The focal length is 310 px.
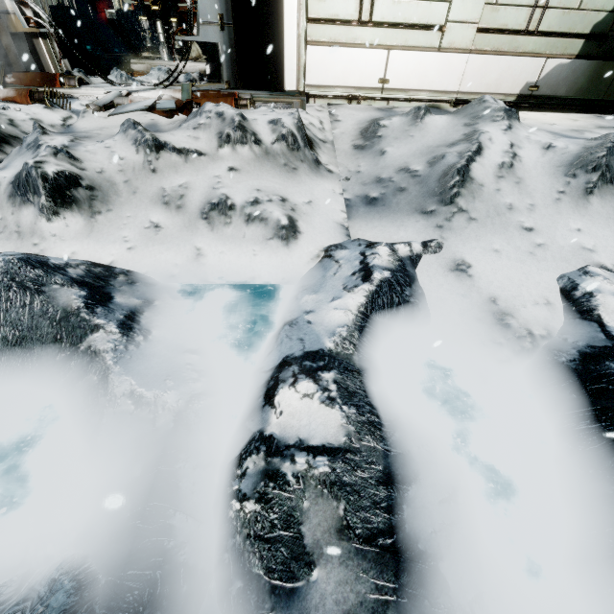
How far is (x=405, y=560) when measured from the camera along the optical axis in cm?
171

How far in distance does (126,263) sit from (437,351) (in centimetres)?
373

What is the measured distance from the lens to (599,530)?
79.4 inches

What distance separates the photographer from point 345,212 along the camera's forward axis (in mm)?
4664

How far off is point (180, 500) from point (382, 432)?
144 cm

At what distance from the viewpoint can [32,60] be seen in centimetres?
660

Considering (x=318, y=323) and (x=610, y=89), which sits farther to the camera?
(x=610, y=89)

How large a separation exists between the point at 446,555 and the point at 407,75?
8667 millimetres

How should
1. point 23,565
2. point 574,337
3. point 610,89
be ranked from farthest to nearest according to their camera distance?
1. point 610,89
2. point 574,337
3. point 23,565

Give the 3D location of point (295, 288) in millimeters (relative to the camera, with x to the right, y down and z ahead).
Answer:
(-144, -224, 3676)

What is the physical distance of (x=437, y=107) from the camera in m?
7.47

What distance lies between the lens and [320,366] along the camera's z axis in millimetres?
2410

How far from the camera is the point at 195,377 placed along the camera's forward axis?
2.70 meters

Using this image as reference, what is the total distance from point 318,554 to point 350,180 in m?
4.99

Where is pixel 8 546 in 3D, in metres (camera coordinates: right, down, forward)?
(-1.87, 1.50, 1.92)

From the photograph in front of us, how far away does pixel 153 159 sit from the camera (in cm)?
435

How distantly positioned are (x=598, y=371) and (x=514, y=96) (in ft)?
25.4

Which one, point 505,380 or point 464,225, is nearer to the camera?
point 505,380

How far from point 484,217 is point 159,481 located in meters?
4.76

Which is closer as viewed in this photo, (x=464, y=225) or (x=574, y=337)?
(x=574, y=337)

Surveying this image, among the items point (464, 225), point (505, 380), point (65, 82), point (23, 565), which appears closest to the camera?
point (23, 565)

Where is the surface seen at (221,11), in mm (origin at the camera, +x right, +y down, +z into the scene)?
(-1715, -5912, 6133)

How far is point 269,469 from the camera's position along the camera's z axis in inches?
74.7
